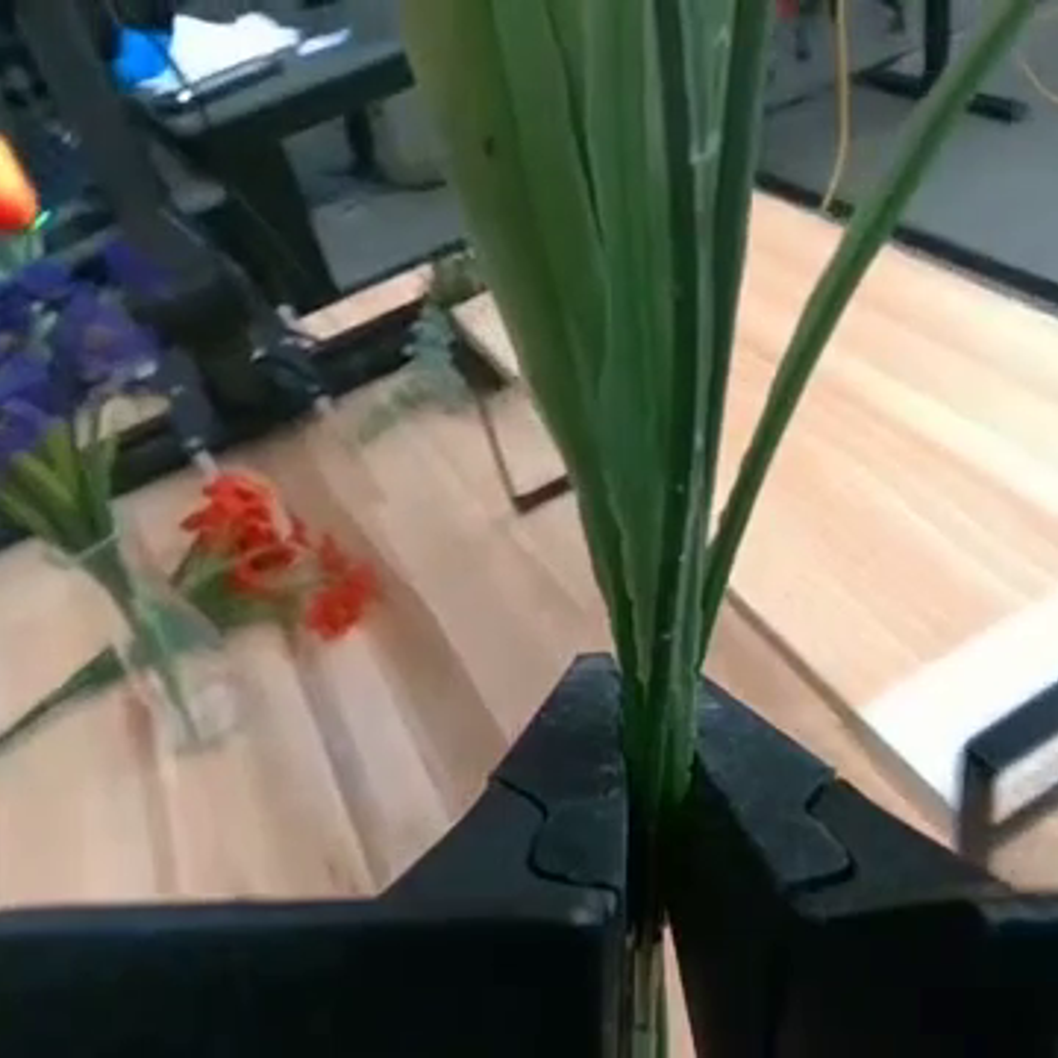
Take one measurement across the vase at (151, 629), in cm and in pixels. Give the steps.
True span ≈ 5.1 cm
Edge pixels: (116, 659), (186, 601)
Apparent span = √((186 − 116)² + (659 − 601)²) = 91 px
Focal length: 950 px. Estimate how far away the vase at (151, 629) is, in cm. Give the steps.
Distance = focal length × true span / apparent span = 950 × 5.1 / 91 = 53.2 cm
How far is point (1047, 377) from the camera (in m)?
0.372
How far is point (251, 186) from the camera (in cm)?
115.1
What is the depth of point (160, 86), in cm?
121.7
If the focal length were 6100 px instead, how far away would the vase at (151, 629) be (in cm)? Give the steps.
Distance = focal length × true span / apparent span = 6100 × 5.1 / 91 = 341.9 cm
